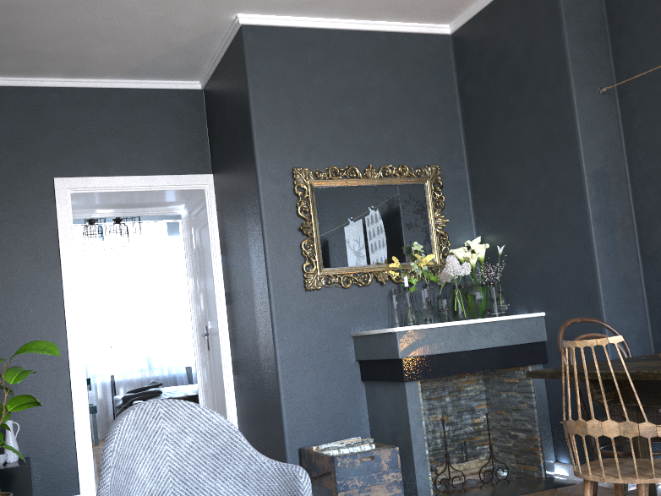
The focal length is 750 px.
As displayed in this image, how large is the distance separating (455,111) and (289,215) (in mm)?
1441

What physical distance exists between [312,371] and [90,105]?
2.57 metres

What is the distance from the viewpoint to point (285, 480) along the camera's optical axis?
7.30ft

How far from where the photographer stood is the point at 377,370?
4.42 meters

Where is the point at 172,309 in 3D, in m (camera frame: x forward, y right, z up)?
(9.89, -2.11, -0.82)

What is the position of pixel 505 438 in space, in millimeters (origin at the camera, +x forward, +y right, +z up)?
(4719, 1108, -1208)

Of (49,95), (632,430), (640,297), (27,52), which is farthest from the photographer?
(49,95)

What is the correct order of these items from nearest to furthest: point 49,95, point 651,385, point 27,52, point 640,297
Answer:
1. point 651,385
2. point 640,297
3. point 27,52
4. point 49,95

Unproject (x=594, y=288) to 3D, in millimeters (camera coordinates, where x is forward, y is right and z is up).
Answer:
(4093, 1426, -221)

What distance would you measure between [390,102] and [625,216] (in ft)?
5.53

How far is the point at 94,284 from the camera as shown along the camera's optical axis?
9.58 m

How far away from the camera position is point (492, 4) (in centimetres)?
484

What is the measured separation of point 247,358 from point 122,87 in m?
2.21

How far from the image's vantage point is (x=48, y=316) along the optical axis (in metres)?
5.09

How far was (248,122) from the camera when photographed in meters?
4.72

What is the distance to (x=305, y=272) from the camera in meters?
4.59

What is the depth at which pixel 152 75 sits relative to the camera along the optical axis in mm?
5511

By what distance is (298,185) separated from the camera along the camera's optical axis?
4.66 m

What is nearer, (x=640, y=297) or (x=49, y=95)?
(x=640, y=297)

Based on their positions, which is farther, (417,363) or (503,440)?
(503,440)

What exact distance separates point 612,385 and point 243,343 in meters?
2.73

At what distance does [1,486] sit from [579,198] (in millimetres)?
3737

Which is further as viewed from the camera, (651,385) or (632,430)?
(651,385)
